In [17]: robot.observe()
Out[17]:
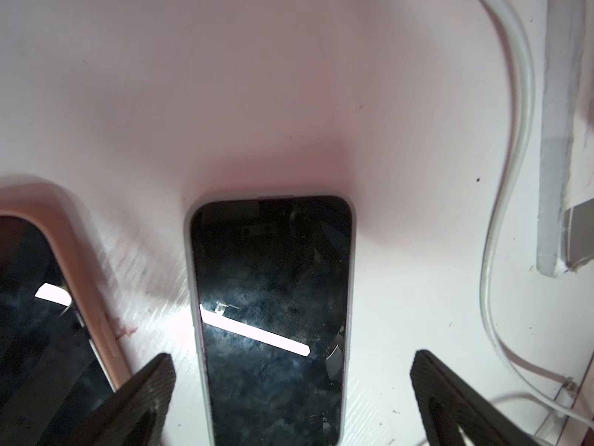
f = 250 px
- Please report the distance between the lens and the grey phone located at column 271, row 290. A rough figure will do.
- Roughly 11 cm from the viewpoint.
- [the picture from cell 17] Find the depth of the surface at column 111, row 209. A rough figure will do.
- Roughly 10 cm from the viewpoint.
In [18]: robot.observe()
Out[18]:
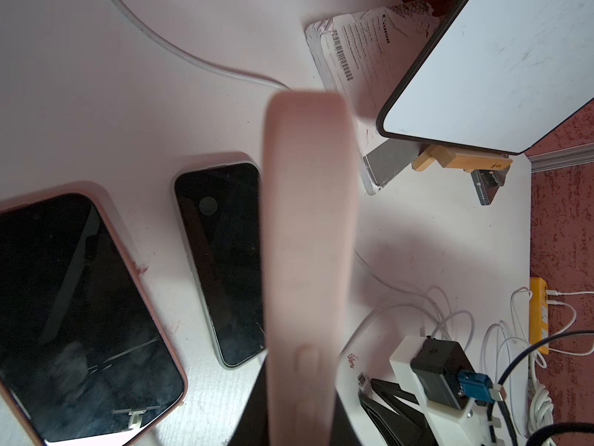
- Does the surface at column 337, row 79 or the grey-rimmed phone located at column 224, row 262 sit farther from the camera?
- The surface at column 337, row 79 is the farther one.
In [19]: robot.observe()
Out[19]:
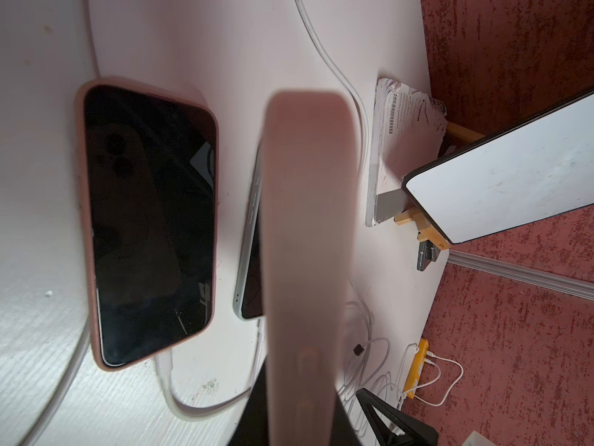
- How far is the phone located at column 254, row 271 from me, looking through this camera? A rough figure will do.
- Estimated at 21 cm.
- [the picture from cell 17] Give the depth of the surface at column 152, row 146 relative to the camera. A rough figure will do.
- Roughly 10 cm.
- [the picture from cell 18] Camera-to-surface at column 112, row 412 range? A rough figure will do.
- Around 15 cm.
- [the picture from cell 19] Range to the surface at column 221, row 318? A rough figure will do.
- Somewhere near 21 cm.
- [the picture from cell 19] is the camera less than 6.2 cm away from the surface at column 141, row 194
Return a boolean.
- false
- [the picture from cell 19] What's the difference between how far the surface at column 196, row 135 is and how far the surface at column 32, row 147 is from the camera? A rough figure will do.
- 4 cm more distance.
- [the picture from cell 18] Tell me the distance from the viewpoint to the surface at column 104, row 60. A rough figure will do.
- Depth: 17 cm.
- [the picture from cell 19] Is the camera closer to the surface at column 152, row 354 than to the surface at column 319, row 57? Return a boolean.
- true
